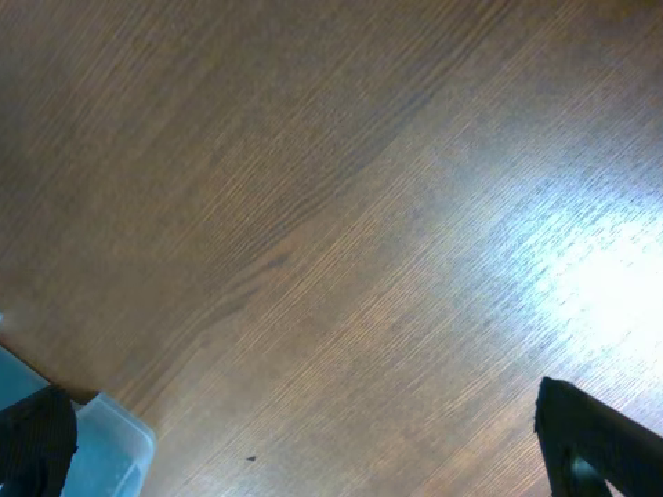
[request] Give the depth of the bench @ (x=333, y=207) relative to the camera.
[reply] 34.0 cm
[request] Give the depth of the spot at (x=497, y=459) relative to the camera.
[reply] 38.9 cm
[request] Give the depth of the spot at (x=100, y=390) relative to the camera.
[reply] 36.1 cm
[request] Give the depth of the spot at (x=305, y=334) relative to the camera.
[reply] 35.9 cm
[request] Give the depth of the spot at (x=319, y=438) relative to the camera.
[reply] 37.8 cm
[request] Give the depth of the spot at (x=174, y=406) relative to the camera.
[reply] 36.7 cm
